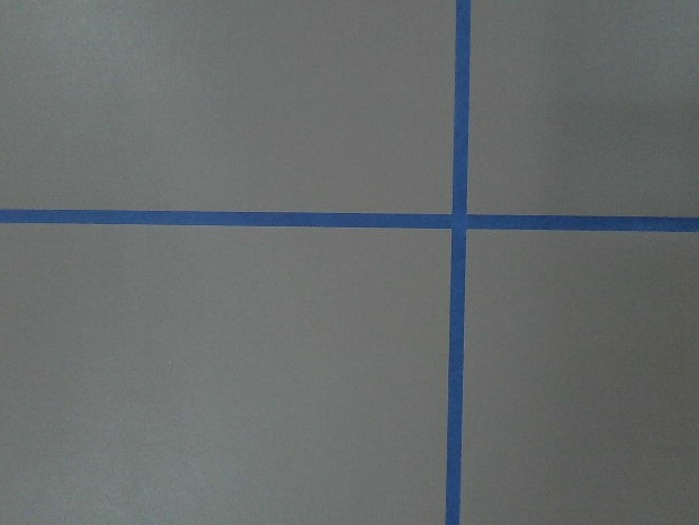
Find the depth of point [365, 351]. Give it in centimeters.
36.1 cm.

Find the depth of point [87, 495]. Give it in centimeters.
37.6 cm.

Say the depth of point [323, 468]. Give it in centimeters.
36.5 cm.

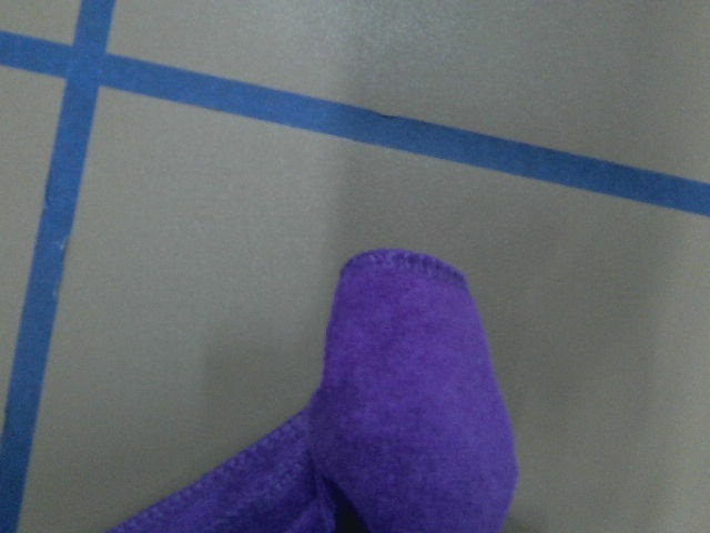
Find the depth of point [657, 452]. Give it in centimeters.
16.7 cm.

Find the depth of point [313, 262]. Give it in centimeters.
16.0 cm.

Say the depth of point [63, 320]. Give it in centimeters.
15.8 cm.

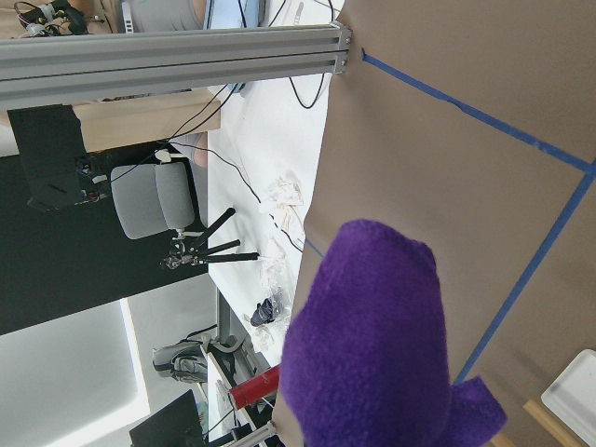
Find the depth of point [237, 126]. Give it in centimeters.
125.5 cm.

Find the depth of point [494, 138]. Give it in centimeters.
49.8 cm.

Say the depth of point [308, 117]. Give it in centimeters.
96.2 cm.

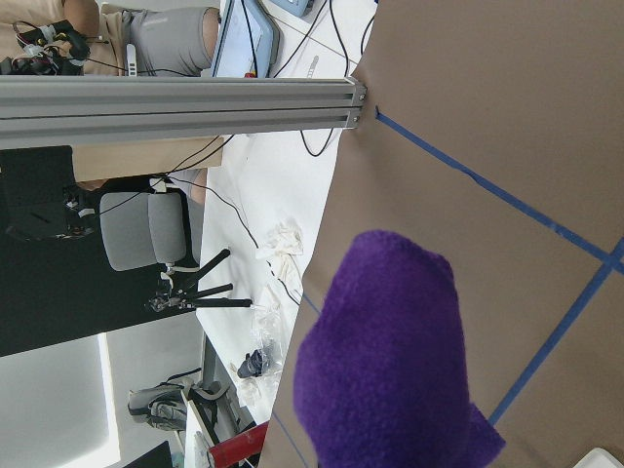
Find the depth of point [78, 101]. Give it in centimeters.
44.0 cm.

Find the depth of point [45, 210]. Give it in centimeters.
115.0 cm.

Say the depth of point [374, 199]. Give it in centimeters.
66.9 cm.

